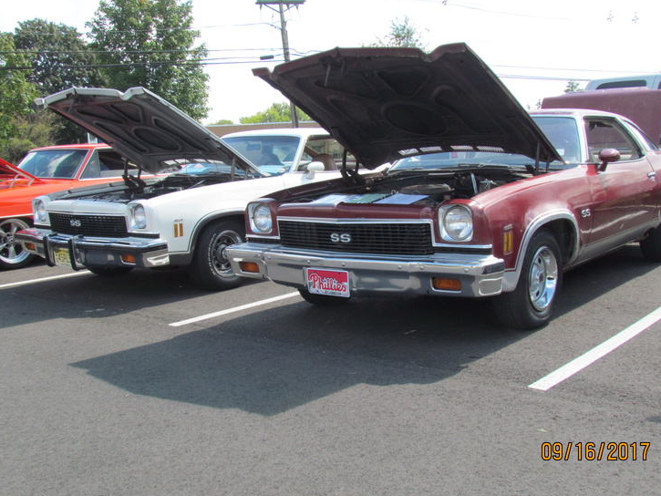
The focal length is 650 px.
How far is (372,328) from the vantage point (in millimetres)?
5028

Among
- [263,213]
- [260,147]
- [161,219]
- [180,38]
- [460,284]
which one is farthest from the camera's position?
[180,38]

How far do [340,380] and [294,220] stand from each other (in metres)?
1.32

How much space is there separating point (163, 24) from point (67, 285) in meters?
27.1

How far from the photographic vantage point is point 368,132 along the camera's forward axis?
581 cm

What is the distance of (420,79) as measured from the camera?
4650 millimetres

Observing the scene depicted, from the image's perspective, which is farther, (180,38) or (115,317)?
(180,38)

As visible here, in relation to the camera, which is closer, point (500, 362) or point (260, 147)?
point (500, 362)

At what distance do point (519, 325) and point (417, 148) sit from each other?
2021mm

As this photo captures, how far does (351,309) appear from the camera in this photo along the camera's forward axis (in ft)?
18.6

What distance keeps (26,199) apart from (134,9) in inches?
1007

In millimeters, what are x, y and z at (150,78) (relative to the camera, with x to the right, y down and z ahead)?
(-8578, -8077, 31128)

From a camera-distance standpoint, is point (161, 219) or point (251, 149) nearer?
point (161, 219)

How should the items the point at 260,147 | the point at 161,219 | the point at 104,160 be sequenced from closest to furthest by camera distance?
the point at 161,219 < the point at 260,147 < the point at 104,160

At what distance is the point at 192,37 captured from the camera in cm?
3167

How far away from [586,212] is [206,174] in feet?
13.7

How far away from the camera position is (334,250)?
4551 millimetres

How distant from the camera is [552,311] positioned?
16.0 ft

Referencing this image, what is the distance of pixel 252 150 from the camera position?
25.1 ft

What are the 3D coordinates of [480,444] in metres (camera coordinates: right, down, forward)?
(0.70, 0.91, 3.01)

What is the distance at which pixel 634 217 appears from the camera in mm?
5814

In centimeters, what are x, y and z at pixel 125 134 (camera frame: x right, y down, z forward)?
(-223, -124, 709)

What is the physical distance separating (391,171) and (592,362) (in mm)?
2657
